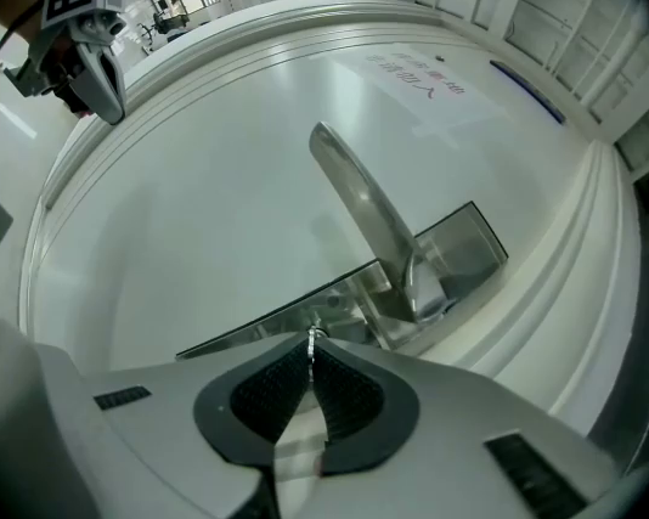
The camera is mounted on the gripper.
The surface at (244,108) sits 8.6 inches from the camera.
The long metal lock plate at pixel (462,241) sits 5.8 inches from the camera.
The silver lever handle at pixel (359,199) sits 3.8 inches from the camera.
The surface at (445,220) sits 6.1 inches from the camera.
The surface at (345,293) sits 5.6 inches from the camera.
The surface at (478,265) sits 5.5 inches from the camera.
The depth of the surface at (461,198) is 6.4 inches.
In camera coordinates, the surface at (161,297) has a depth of 6.2 inches.
